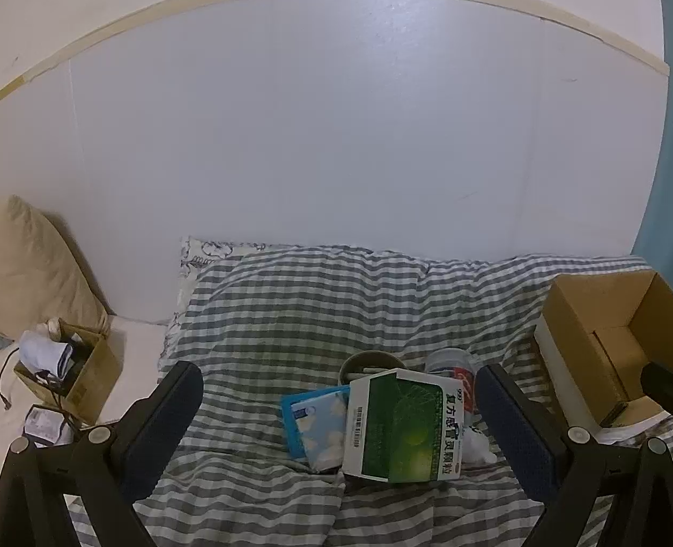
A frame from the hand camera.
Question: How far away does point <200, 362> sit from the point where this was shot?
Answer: 38.5 cm

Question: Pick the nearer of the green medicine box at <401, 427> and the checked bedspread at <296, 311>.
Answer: the green medicine box

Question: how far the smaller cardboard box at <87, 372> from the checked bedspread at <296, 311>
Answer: 40.1 cm

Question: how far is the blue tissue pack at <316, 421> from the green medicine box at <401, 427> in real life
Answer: 9.8 cm

